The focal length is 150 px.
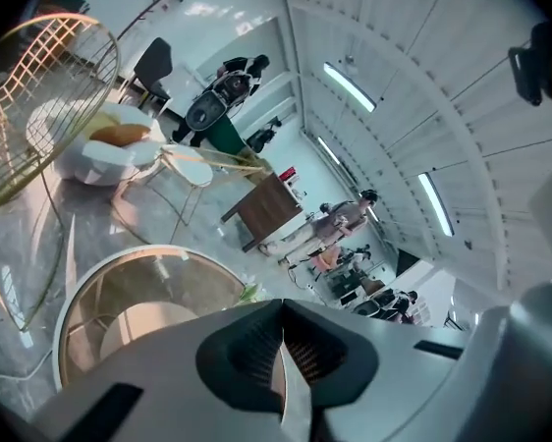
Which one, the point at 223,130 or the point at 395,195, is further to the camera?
the point at 395,195

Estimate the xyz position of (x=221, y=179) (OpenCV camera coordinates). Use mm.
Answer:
(-868, -671, 2282)

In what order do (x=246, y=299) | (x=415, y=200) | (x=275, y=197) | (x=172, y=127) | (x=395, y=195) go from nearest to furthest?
(x=246, y=299)
(x=275, y=197)
(x=172, y=127)
(x=415, y=200)
(x=395, y=195)

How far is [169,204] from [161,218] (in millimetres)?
179

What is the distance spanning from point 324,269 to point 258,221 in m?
2.215

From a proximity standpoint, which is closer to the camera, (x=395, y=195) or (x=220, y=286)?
(x=220, y=286)

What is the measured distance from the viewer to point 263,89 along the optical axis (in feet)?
10.561

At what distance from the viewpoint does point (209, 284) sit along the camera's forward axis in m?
0.451

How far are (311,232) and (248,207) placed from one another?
905 millimetres

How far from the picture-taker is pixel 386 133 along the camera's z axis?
2311 millimetres

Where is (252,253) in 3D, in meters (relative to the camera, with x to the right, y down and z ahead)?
(-0.265, 0.376, 1.671)

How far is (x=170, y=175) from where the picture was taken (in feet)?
4.028

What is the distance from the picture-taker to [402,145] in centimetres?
213.7

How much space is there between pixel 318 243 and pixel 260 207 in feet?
3.090

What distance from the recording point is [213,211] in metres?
1.526

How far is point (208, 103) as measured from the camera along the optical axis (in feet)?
4.620

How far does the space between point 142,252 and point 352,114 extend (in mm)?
4212

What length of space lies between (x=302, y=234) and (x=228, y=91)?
2026 mm

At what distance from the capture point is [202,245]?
3.590ft

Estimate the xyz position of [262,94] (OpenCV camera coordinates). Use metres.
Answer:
(-0.365, -3.372, 3.341)

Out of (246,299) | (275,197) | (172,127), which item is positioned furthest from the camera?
(172,127)

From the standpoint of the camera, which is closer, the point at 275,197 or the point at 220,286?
the point at 220,286

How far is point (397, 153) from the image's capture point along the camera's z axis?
7.893 ft
